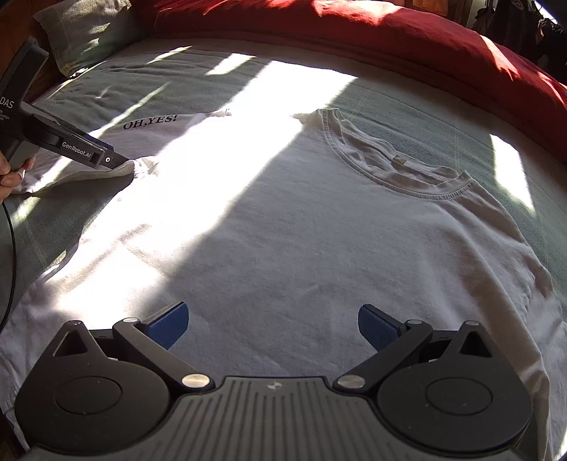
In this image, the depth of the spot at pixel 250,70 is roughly 422mm.
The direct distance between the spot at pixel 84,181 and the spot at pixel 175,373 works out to 318mm.
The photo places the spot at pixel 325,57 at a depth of 458mm.
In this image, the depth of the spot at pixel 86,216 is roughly 237mm.
